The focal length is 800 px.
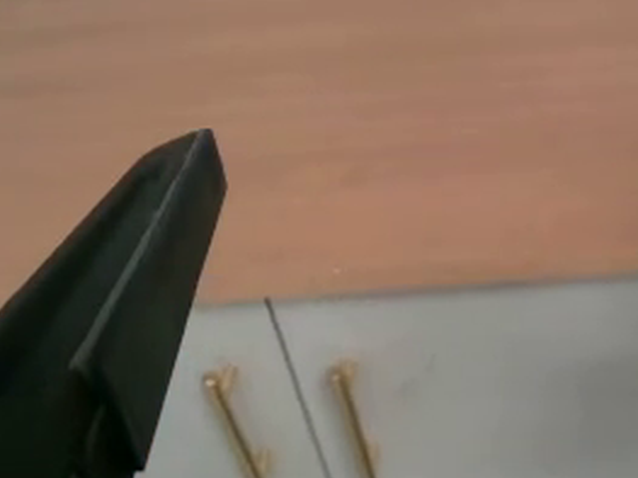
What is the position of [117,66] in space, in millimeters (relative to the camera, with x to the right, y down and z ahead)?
(-171, -151, 715)

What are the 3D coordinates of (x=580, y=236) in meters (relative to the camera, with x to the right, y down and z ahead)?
(0.152, -0.001, 0.443)

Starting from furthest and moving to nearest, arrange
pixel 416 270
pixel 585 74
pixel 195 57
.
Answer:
pixel 195 57, pixel 585 74, pixel 416 270

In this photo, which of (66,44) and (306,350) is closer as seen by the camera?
(306,350)

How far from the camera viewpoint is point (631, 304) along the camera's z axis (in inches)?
17.75

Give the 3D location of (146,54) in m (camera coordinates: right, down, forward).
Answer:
(-0.148, -0.164, 0.724)

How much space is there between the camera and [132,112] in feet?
2.12

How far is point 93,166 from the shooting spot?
59.6 centimetres

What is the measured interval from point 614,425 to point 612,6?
359 millimetres

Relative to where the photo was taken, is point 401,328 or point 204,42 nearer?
point 401,328

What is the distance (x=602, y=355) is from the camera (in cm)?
49.0

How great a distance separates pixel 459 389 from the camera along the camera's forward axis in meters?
0.53

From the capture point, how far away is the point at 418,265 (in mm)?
452

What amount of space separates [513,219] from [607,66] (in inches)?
7.66

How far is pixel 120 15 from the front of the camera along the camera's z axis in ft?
2.63

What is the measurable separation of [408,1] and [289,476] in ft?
1.41

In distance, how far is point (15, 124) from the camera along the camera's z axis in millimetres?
663

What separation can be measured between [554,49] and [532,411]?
0.935 feet

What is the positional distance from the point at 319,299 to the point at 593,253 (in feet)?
0.52

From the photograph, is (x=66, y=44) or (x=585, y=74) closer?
(x=585, y=74)

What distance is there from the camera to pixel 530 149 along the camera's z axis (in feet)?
1.69

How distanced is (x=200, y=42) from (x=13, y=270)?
29.2 cm

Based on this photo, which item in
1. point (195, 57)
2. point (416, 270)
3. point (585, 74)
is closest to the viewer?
point (416, 270)
